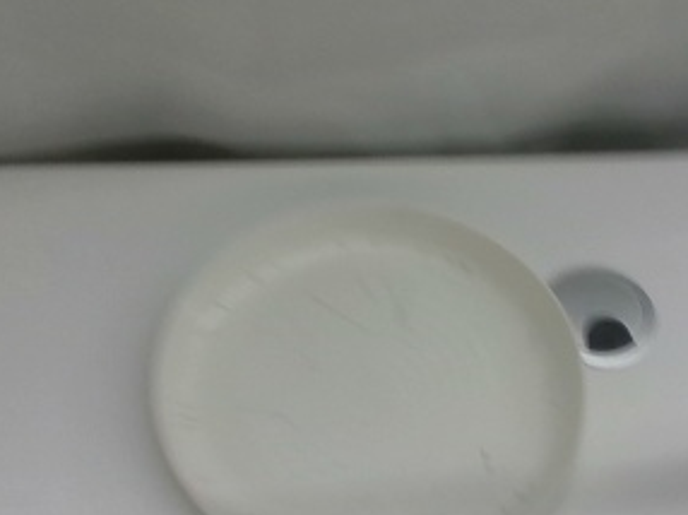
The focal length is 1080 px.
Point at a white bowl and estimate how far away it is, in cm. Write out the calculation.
Pixel: (366, 393)
Edge pixels: (150, 395), (583, 395)
Size in pixels = 583 − 150 = 433 px
True size ≈ 18.3 cm
Distance = focal length × true size / size in pixels = 1080 × 18.3 / 433 = 45.6 cm
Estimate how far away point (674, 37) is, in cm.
55.9
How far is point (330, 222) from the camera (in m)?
0.508
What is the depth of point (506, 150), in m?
0.610
